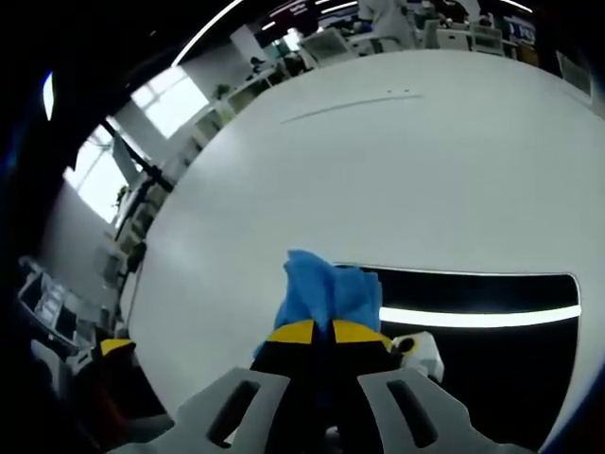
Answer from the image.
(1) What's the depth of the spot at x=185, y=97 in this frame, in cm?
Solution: 326.1 cm.
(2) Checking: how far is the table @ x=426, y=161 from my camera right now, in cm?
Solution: 17.4 cm.
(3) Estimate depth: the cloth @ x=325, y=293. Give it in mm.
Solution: 116 mm.
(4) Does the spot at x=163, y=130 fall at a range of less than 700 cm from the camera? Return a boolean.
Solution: True
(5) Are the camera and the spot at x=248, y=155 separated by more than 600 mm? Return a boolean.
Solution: False
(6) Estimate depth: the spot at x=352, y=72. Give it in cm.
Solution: 46.6 cm.
